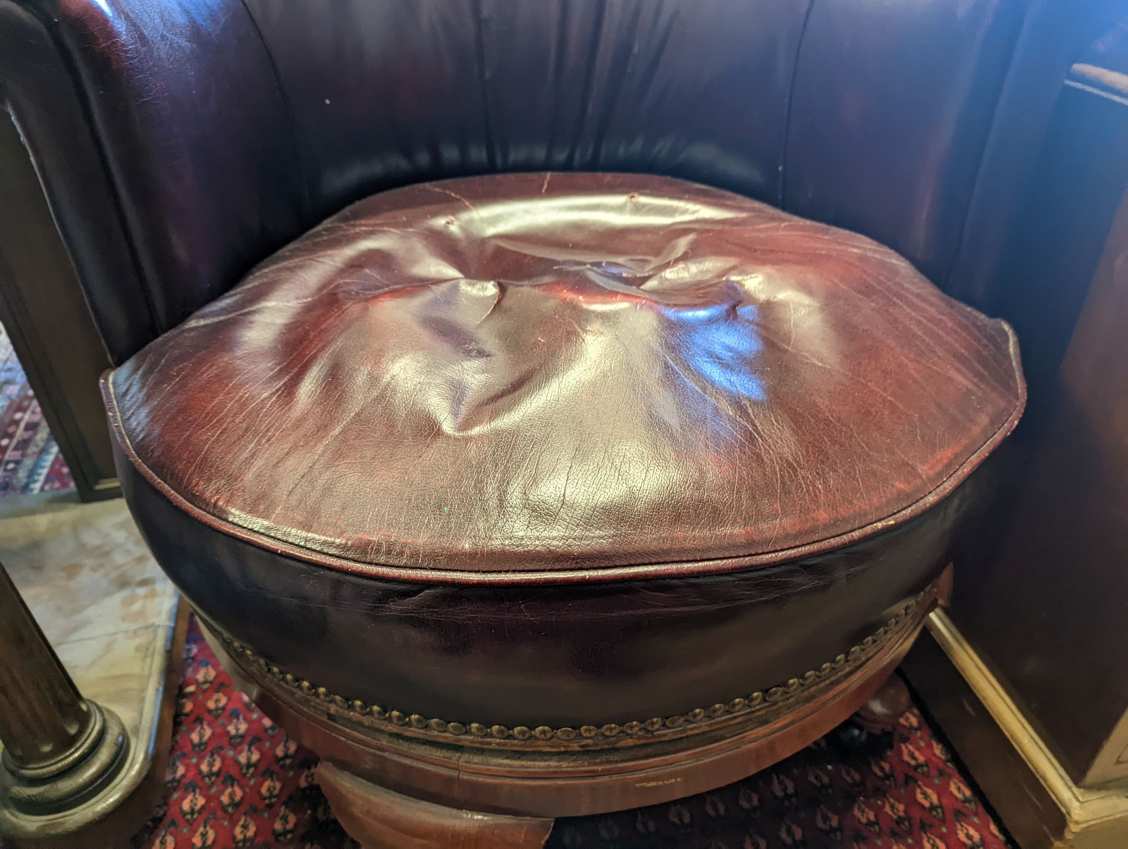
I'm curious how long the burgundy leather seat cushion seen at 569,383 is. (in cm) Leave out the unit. 55
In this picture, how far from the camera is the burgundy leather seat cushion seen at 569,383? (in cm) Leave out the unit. 57
